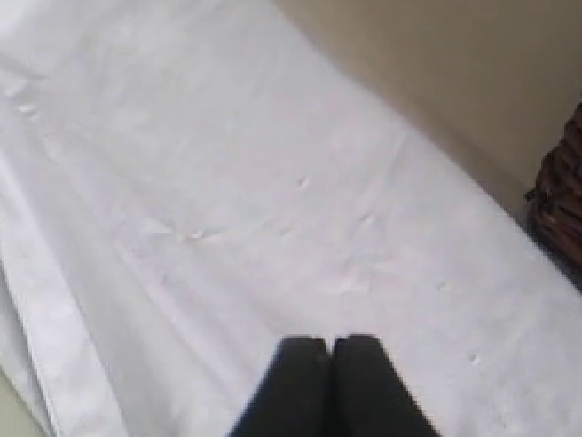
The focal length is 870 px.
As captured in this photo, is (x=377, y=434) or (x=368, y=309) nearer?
(x=377, y=434)

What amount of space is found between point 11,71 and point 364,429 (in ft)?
1.179

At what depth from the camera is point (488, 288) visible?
14.54 inches

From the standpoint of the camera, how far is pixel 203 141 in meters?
0.397

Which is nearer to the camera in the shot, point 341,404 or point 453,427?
point 341,404

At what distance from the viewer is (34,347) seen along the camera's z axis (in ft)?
1.203

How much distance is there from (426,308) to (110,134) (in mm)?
161

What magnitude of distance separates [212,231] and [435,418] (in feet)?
0.397

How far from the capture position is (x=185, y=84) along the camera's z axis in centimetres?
40.8

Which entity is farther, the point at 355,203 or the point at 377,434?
the point at 355,203

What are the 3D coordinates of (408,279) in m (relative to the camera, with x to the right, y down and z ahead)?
(0.050, 0.026, 0.372)

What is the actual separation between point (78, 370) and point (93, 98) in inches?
4.89

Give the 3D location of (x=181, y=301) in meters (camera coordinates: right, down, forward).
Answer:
(-0.046, 0.034, 0.373)

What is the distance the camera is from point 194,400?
1.174ft

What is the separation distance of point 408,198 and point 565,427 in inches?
4.42

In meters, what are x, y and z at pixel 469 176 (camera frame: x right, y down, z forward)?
(0.080, -0.019, 0.388)

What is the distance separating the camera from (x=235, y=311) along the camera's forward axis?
0.370m

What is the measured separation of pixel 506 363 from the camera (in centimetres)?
35.9

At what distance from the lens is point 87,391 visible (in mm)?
361

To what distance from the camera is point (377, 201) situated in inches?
15.14

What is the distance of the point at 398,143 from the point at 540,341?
0.346 feet
